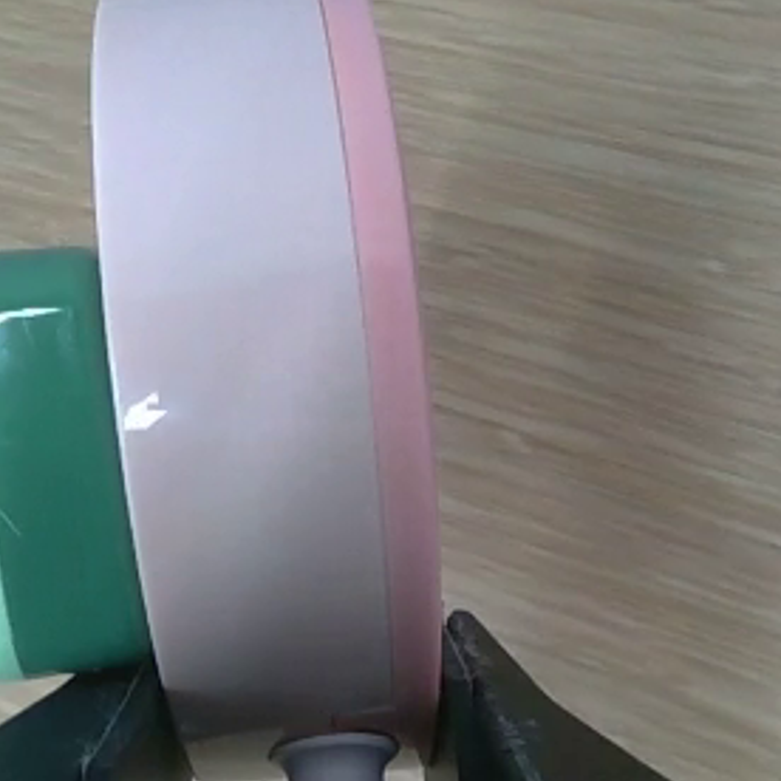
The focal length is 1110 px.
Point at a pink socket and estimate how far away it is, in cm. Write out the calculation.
Location: (250, 176)
Edge pixels: (114, 389), (420, 355)
Size in the image = √((420 - 114)² + (389 - 355)²) = 308 px
Actual size ≈ 2.7 cm
Distance = focal length × actual size / size in the image = 1110 × 2.7 / 308 = 9.7 cm
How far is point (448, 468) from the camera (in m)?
0.260
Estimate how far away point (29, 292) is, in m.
0.098
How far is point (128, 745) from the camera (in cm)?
9.3
